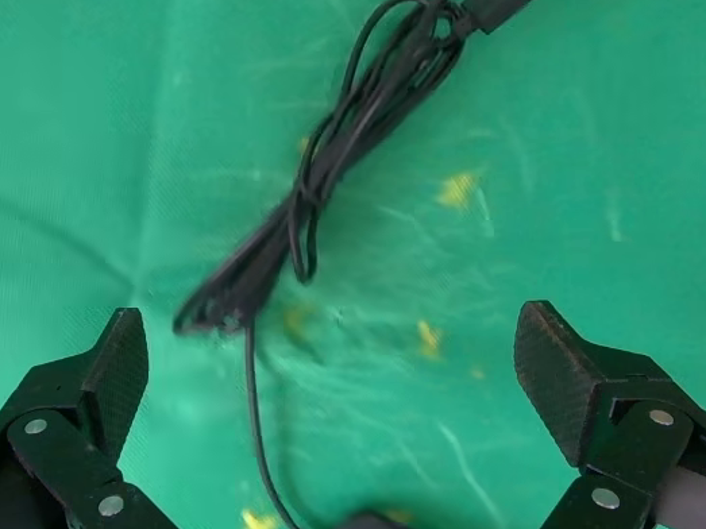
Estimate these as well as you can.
### Camera distance of point column 305, row 504?
about 22.7 centimetres

### What's the spatial distance between point column 330, row 513 and point column 234, row 271?
about 10.6 centimetres

### Depth to point column 330, row 513, please.
about 23.1 centimetres

